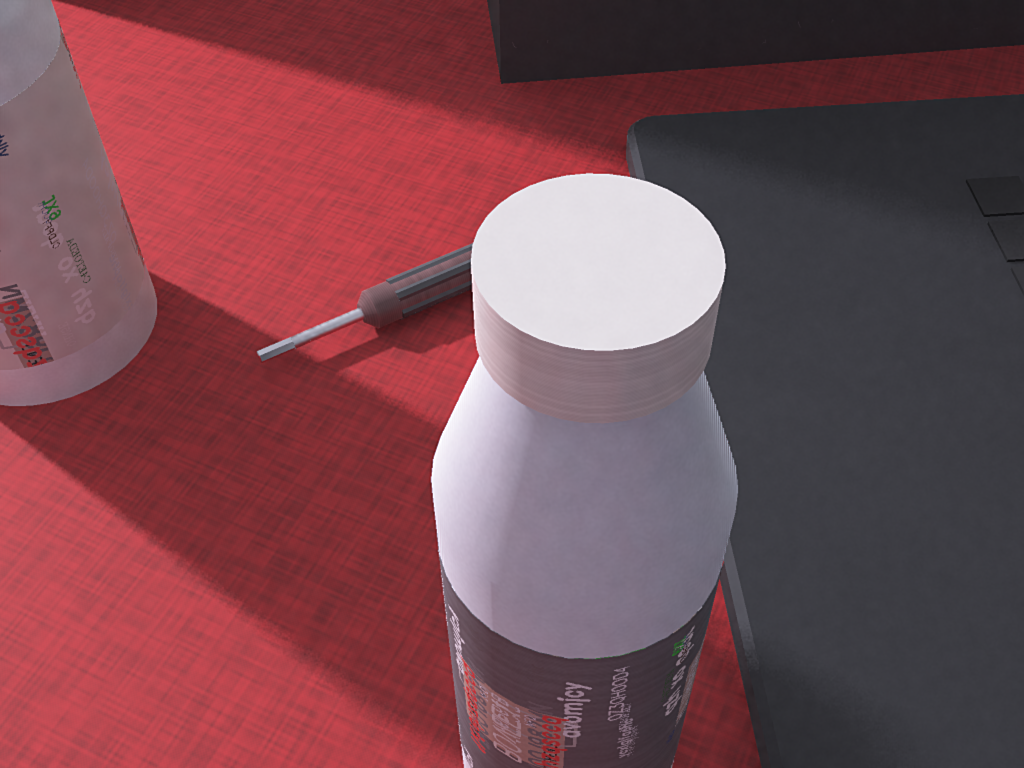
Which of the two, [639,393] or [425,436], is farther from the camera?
[425,436]

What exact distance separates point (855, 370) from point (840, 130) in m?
0.101

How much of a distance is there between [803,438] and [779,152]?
4.40 inches

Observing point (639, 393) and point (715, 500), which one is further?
point (715, 500)

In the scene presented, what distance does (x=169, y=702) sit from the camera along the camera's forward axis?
10.03 inches

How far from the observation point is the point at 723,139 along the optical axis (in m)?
0.360

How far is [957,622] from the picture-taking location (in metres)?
0.252

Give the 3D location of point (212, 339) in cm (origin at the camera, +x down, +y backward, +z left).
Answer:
(-1.3, -32.4, 8.5)

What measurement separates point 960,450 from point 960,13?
0.192m

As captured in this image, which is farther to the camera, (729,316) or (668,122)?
(668,122)

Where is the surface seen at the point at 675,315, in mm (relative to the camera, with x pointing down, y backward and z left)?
(-8, -129, -18)

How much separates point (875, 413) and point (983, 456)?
0.027 metres

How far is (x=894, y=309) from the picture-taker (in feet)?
1.025

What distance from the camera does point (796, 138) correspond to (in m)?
0.360

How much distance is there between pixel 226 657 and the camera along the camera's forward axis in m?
0.261

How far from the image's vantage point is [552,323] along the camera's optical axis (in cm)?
12.9

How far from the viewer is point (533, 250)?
0.136 metres
